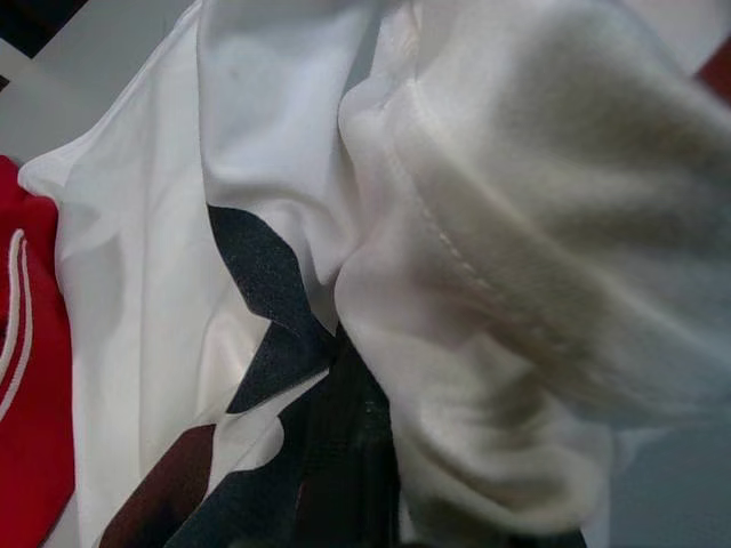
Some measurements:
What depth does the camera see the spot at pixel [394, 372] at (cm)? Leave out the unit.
6

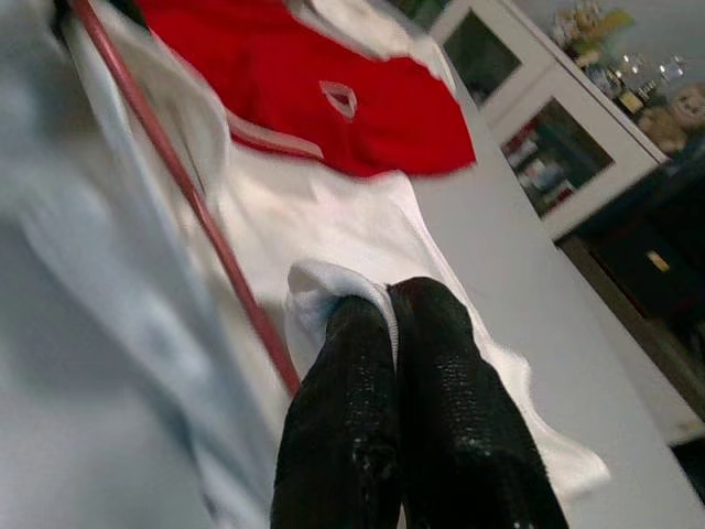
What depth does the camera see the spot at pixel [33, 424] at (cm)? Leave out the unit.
18

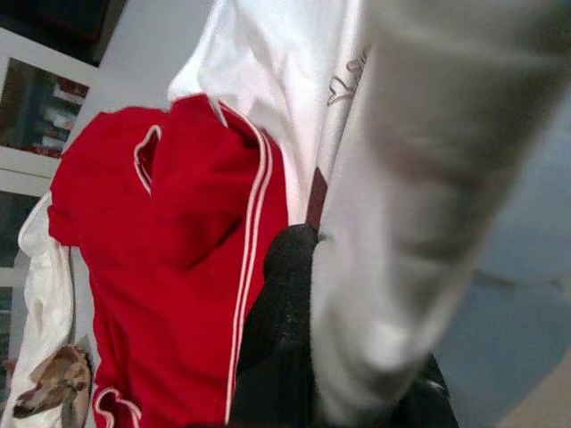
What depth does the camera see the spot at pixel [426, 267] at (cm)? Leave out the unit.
9

